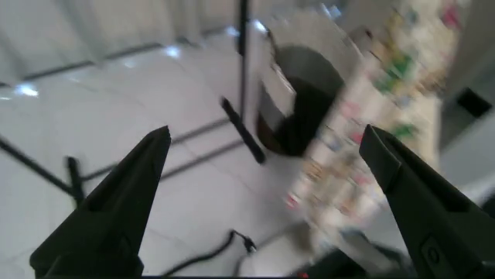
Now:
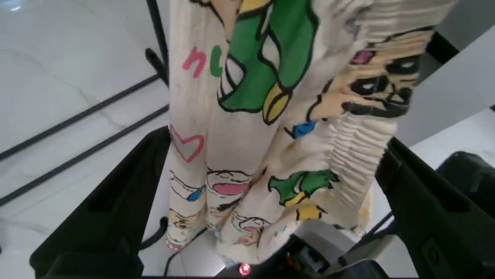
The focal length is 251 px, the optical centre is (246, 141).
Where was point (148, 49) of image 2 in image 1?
[222, 97]
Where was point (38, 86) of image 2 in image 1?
[138, 120]
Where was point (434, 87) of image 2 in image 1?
[477, 138]
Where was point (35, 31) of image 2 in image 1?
[141, 81]
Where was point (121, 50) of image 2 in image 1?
[201, 98]
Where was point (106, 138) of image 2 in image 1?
[184, 164]
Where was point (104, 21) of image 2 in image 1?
[191, 76]
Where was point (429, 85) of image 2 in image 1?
[473, 136]
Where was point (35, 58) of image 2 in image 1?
[139, 100]
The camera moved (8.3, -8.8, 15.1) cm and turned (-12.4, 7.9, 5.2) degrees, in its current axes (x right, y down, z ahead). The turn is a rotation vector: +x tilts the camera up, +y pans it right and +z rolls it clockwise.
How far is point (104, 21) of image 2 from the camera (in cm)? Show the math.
Match in image 1: (191, 76)
Lens distortion: small
With the camera's turn undone = (191, 76) rotated by (12.4, -7.9, -5.2) degrees = (138, 17)
Shift in x = 138 - 104 = 34 px
Pixels from centre = 138 - 246 = -108 px
Depth = (focal length * move right - pixels from centre * move ahead) / shift = (251 * 8.3 - (-108) * 15.1) / 34 = (2083.3 - (-1630.8)) / 34 = 3714.1 / 34 = 109.2 cm
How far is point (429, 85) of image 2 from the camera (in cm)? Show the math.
Match in image 1: (473, 136)
Lens distortion: small
With the camera's turn undone = (473, 136) rotated by (12.4, -7.9, -5.2) degrees = (420, 66)
Shift in y = 66 - 85 = -19 px
Pixels from centre = 66 - 141 = -75 px
Depth = (focal length * move down - pixels from centre * move ahead) / shift = (251 * (-8.8) - (-75) * 15.1) / (-19) = (-2208.8 - (-1132.5)) / (-19) = -1076.3 / (-19) = 56.6 cm
